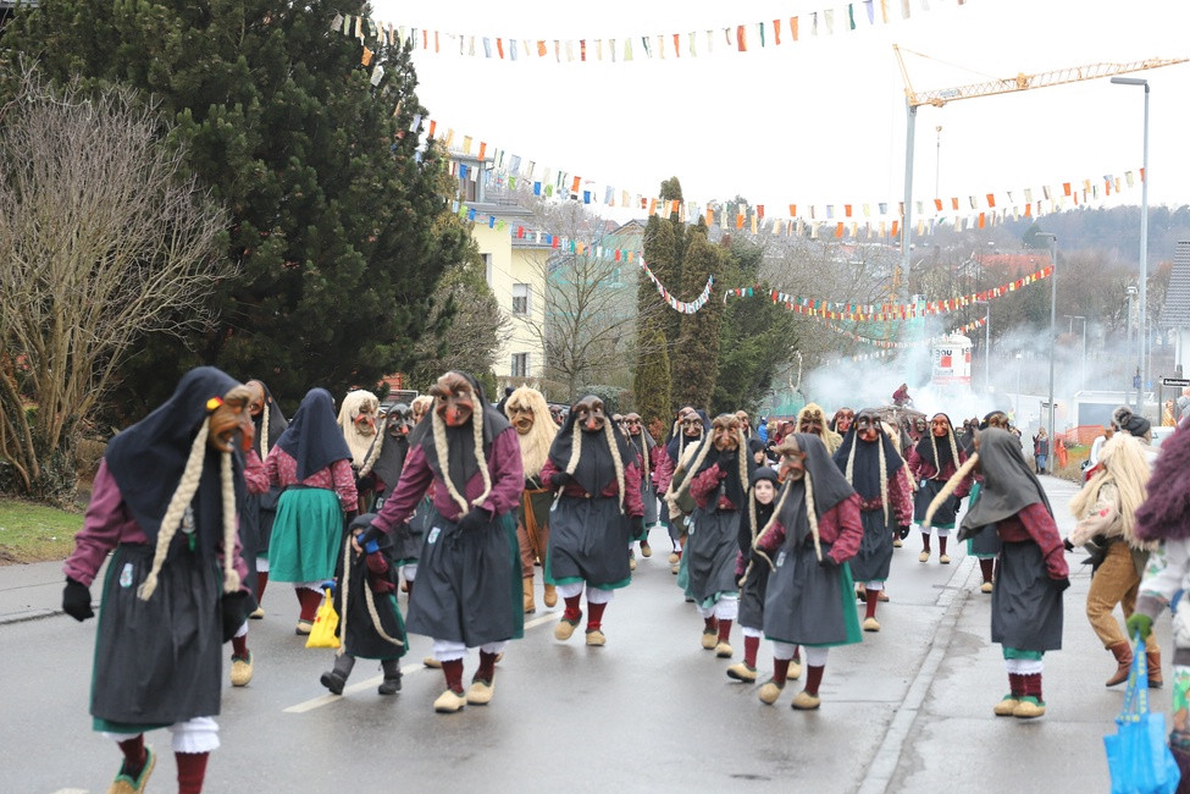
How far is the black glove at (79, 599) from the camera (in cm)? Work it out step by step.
Edges: (72, 578), (79, 621)
Physical span: about 18.3 cm
Span in pixels = sqrt((79 - 72)^2 + (621 - 578)^2) = 44 px
Focal length: about 1500 px
Distance = focal length * physical span / span in pixels = 1500 * 18.3 / 44 = 623.9 cm
